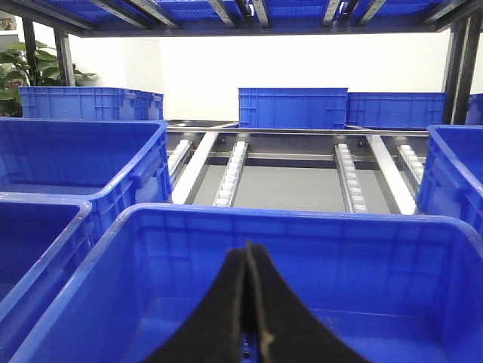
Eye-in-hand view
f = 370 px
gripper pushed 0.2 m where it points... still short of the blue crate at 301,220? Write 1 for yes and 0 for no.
1
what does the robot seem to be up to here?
it seems to be reaching toward a bin, maybe to pick something up or drop something off, though no item is clearly visible.
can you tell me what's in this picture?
a dark, blurry gripper reaches toward an open blue bin, with more blue bins and metal rails behind it and some green leaves at the left.
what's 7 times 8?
7 times 8 is 56.
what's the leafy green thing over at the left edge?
it looks like a plant.
